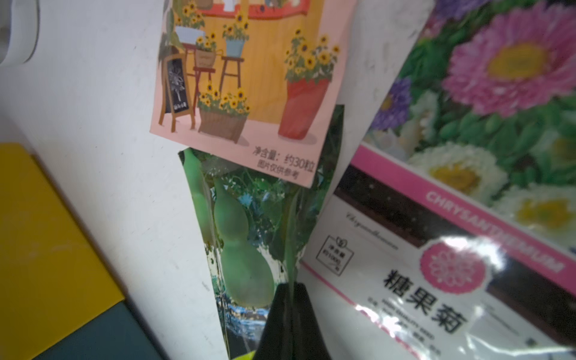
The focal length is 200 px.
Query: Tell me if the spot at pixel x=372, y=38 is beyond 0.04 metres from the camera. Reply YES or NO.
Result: YES.
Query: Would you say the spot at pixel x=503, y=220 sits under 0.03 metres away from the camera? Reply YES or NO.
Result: NO.
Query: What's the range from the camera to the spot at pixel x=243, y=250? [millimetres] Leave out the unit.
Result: 104
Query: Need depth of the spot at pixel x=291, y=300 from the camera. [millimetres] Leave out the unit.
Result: 83
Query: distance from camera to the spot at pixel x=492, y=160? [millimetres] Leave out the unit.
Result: 72
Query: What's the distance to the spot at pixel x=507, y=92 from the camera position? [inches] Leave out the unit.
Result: 2.6
